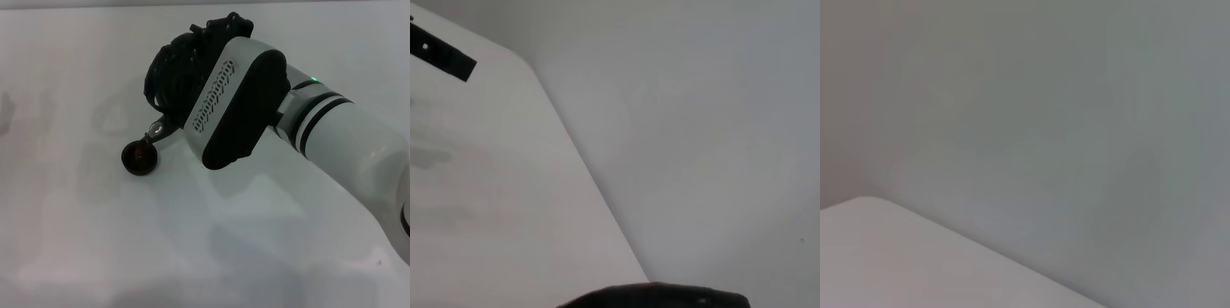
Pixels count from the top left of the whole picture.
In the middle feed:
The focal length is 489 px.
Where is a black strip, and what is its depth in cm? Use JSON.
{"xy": [439, 54], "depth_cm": 35.0}
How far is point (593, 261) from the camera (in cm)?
48.6
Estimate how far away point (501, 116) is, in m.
0.561
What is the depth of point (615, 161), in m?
0.612
